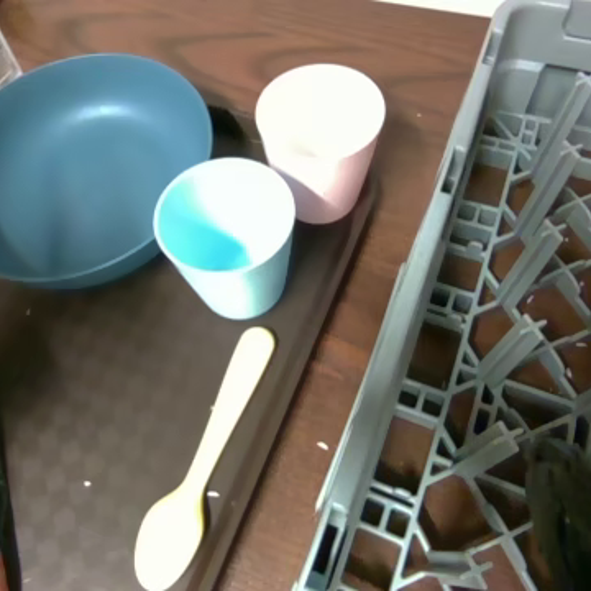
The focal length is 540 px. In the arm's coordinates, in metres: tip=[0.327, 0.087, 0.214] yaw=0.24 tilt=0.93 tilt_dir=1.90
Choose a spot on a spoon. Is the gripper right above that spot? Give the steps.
Spoon: pixel (173, 522)
Spot straight below the gripper: (304, 552)
Gap right in the picture ≈ -0.072 m
Gap up in the picture ≈ 0.014 m
Picture right, in the arm's axes = (cos(yaw), sin(yaw)) = (cos(0.24), sin(0.24)) = (0.971, 0.238)
Picture up, in the arm's axes = (-sin(yaw), cos(yaw)) = (-0.238, 0.971)
Move = gap right × picture right + gap up × picture up = -0.072 × (0.971, 0.238) + 0.014 × (-0.238, 0.971) = (-0.073, -0.004) m
Target = tip + move = (0.327, 0.087) + (-0.073, -0.004) = (0.254, 0.083) m
Distance to move = √((-0.073)² + (-0.004)²) = 0.073 m
Lined up (within 0.02 m)? 0.073 ≥ 0.02, so no
